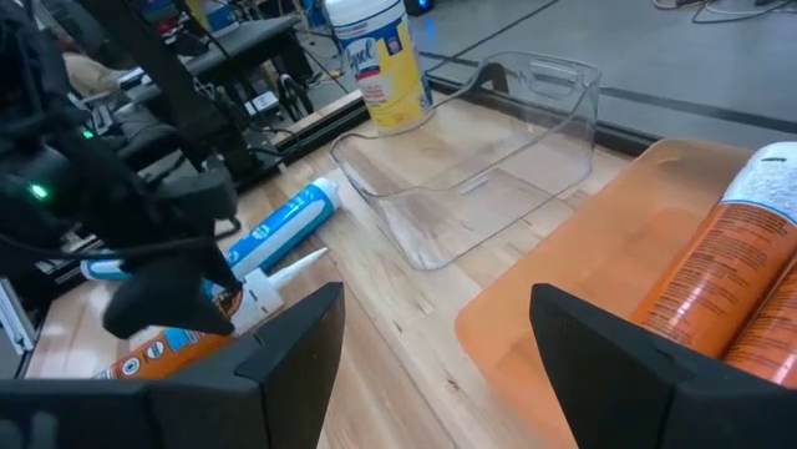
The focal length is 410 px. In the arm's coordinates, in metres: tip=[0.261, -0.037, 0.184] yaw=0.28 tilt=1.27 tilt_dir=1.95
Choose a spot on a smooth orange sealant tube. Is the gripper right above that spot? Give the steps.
Smooth orange sealant tube: at (710, 291)
Going straight down, the gripper lands: below the picture
Offset right in the picture ≈ 0.094 m
Offset up in the picture ≈ 0.032 m
Picture right, in the arm's axes = (cos(yaw), sin(yaw)) = (cos(0.28), sin(0.28)) = (0.961, 0.276)
Picture up, in the arm's axes = (-sin(yaw), cos(yaw)) = (-0.276, 0.961)
Move = offset right * picture right + offset up * picture up = 0.094 * (0.961, 0.276) + 0.032 * (-0.276, 0.961) = (0.082, 0.057) m
Goal = tip + move = (0.261, -0.037) + (0.082, 0.057) = (0.343, 0.020) m
Length of the move = sqrt(0.082^2 + 0.057^2) = 0.100 m
Lined up (within 0.02 m)? 0.100 >= 0.02, so no
